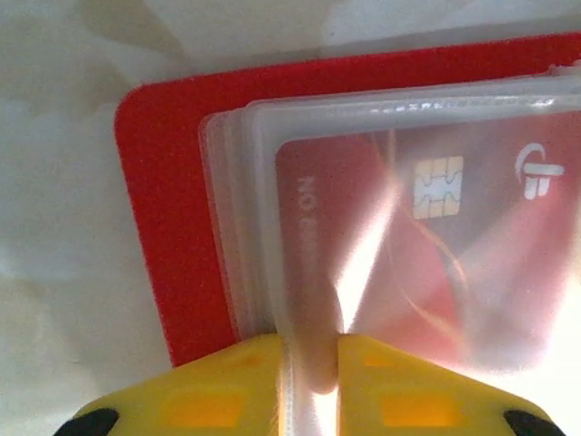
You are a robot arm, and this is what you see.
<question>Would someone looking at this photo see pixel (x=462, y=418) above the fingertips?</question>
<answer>no</answer>
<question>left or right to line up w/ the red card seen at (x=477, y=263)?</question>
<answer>right</answer>
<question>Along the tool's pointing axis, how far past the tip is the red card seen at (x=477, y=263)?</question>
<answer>0.3 inches</answer>
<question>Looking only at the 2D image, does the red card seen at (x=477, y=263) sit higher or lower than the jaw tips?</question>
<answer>higher</answer>
